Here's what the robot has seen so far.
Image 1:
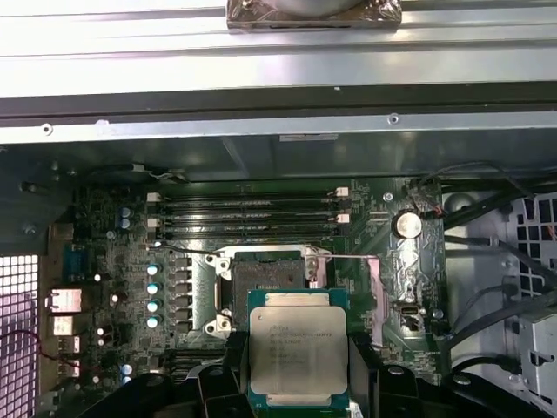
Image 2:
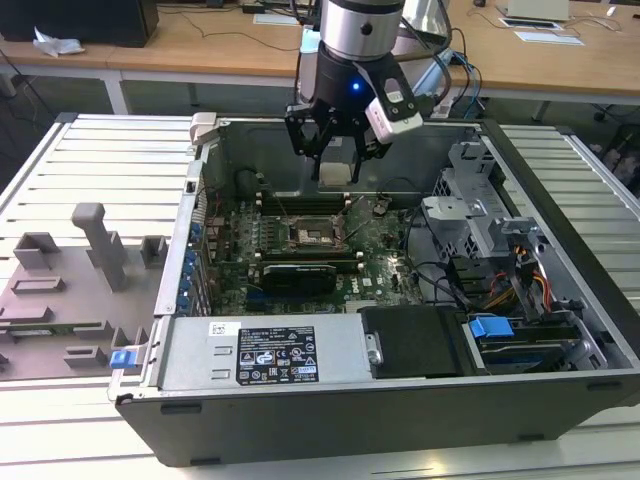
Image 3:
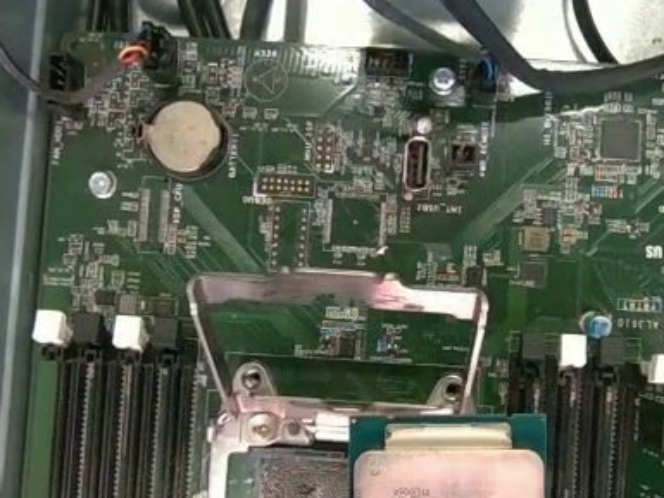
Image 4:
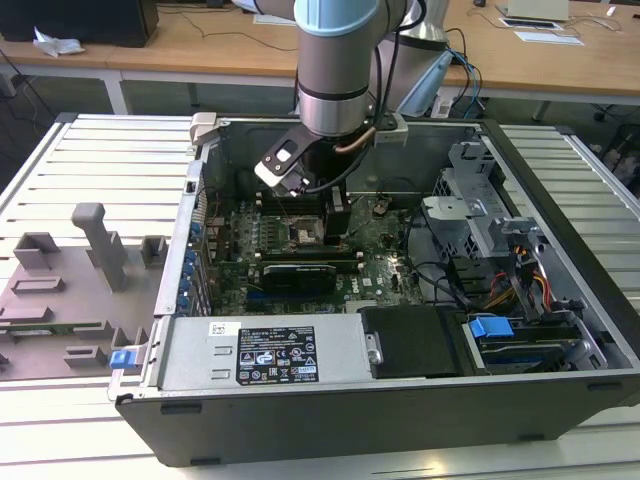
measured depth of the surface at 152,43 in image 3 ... 7.4 inches
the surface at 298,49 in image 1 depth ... 12.2 inches
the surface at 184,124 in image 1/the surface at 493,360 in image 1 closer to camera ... the surface at 184,124 in image 1
